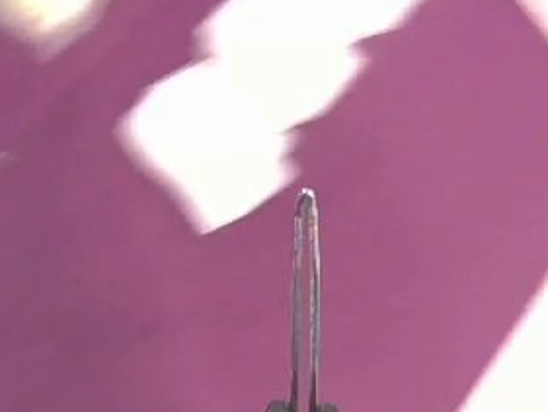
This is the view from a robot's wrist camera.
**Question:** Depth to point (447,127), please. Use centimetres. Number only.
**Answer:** 52

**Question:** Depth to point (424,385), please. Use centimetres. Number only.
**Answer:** 47

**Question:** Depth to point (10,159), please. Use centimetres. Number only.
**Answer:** 41

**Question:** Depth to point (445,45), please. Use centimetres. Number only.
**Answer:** 53

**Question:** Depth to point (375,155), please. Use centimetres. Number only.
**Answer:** 49

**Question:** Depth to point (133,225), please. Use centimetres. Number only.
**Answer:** 42

